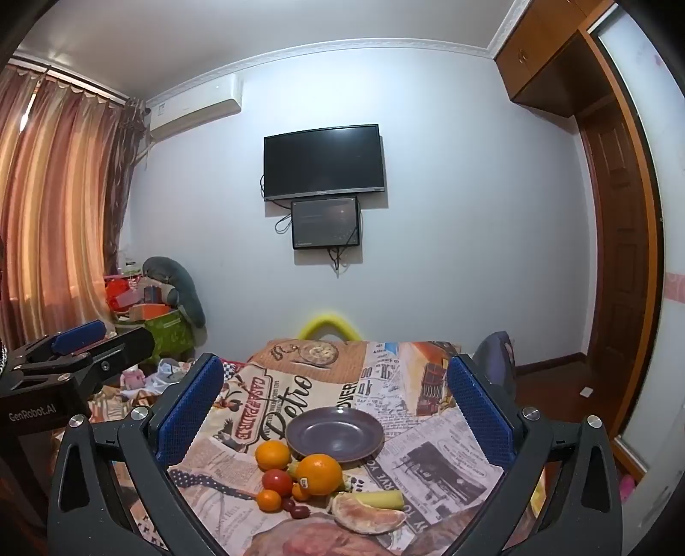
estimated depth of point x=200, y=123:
5.2 feet
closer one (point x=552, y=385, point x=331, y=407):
Point x=331, y=407
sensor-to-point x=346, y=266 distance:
5.2 feet
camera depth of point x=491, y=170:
4.6 feet
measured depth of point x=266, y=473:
1.1 feet
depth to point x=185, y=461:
1.1 feet
